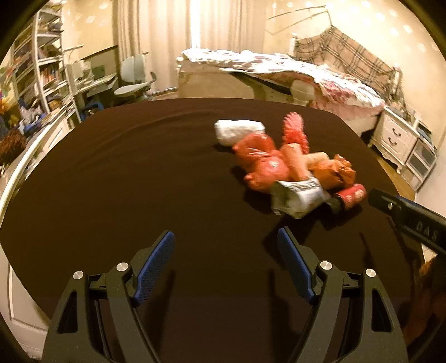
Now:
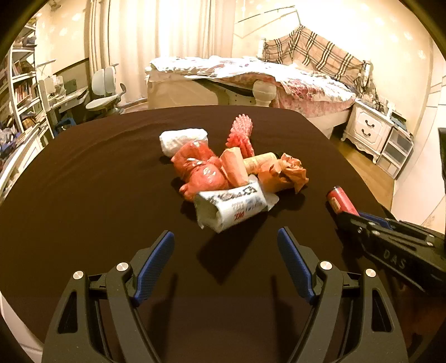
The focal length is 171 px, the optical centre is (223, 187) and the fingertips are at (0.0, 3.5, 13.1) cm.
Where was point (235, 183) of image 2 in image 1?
[296, 177]
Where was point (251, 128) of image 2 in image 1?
[302, 126]
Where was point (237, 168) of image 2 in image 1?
[298, 163]
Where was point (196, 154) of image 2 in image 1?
[261, 145]
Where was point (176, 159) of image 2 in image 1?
[239, 148]
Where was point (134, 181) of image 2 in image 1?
[190, 166]
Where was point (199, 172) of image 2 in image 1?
[266, 162]
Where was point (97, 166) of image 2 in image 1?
[142, 147]
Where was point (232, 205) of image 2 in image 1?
[307, 195]
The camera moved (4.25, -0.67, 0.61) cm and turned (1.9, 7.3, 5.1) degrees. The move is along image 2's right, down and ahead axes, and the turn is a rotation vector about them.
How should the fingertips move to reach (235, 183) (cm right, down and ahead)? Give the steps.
Match in image 1: (296, 177)
Lens distortion: too large to triangulate
Estimated depth ≈ 17.1 cm
Right of the camera = (x − centre x) × depth ÷ focal length = (235 − 223) × 17.1 ÷ 171 = 1.2 cm
Down from the camera = (y − centre y) × depth ÷ focal length = (183 − 187) × 17.1 ÷ 171 = -0.4 cm
From the fingertips = (right, down, depth) − fingertips = (1.2, -0.4, 17.1) − (0.0, 3.5, 13.1) = (1.2, -3.9, 4.0) cm
Would closing now pinch that exact spot? no
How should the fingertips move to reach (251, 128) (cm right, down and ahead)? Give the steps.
Match in image 1: (302, 126)
Lens distortion: too large to triangulate
Estimated depth ≈ 24.9 cm
Right of the camera ≈ 4.2 cm
Down from the camera ≈ -9.2 cm
From the fingertips = (right, down, depth) − fingertips = (4.2, -9.2, 24.9) − (0.0, 3.5, 13.1) = (4.2, -12.7, 11.8) cm
Would closing now pinch that exact spot? no
